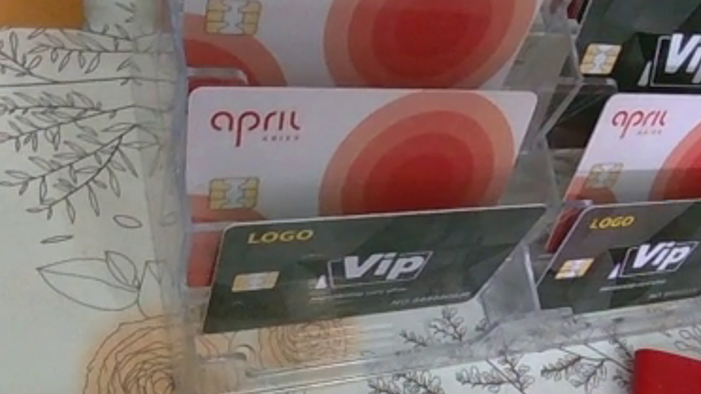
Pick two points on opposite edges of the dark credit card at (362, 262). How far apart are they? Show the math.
Real span ~ 8.4 cm
Edge pixels: (215, 280), (518, 244)
Apparent span = sqrt((518 - 215)**2 + (280 - 244)**2) = 305 px
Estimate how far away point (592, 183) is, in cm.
21.4
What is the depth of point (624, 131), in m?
0.20
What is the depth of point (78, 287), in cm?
19.6
